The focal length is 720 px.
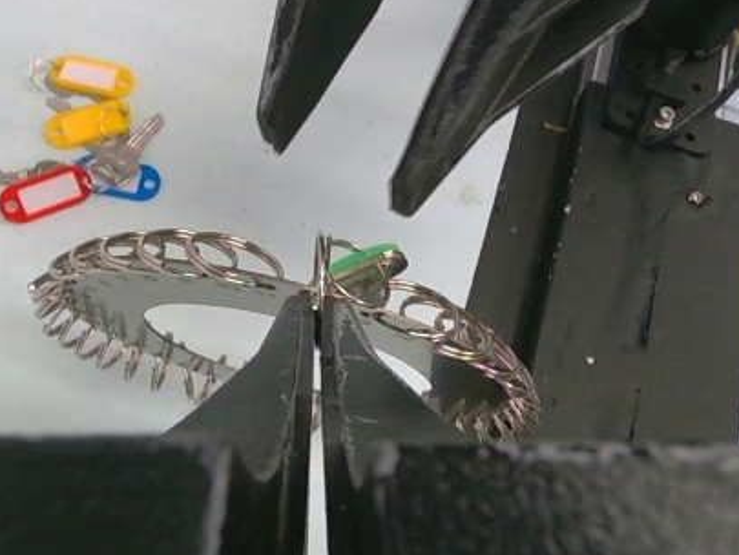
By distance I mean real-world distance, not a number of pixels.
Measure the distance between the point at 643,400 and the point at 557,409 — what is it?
50 mm

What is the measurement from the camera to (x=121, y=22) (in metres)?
0.419

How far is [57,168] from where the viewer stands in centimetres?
36.5

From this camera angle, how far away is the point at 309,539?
3.38 inches

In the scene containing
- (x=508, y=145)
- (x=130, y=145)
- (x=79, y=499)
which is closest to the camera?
(x=79, y=499)

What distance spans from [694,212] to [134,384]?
34.3cm

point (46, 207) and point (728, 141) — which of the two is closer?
point (46, 207)

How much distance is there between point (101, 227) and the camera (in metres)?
0.374

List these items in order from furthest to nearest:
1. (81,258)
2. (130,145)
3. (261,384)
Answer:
1. (130,145)
2. (81,258)
3. (261,384)

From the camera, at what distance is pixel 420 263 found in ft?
1.329

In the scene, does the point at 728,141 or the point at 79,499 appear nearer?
the point at 79,499

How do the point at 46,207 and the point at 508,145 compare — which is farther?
the point at 508,145

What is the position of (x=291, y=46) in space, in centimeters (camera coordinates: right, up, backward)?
(-1.6, 4.6, -13.9)

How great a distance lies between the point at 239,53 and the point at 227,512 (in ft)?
1.387

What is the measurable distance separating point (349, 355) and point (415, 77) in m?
0.364

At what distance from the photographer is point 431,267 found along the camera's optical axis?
1.331 feet

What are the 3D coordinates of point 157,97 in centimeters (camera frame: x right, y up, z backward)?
(-12.5, 10.6, -40.7)

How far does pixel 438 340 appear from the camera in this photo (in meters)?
0.164

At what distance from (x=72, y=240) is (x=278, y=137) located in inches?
10.20

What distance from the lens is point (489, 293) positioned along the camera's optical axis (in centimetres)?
41.3

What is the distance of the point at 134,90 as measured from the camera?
15.95 inches

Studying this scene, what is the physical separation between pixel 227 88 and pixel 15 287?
0.165m

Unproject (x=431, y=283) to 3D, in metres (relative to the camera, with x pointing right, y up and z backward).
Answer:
(0.034, -0.003, -0.402)
